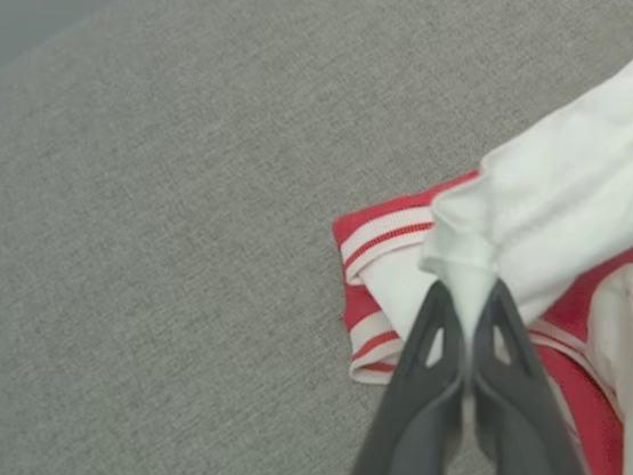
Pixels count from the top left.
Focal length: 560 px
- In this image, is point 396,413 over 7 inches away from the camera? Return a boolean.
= False
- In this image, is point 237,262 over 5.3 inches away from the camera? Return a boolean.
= True
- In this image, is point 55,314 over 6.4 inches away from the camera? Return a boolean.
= True
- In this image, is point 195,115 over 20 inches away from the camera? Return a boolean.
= False
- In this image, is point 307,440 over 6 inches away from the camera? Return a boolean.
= True
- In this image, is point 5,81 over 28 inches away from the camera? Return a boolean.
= False
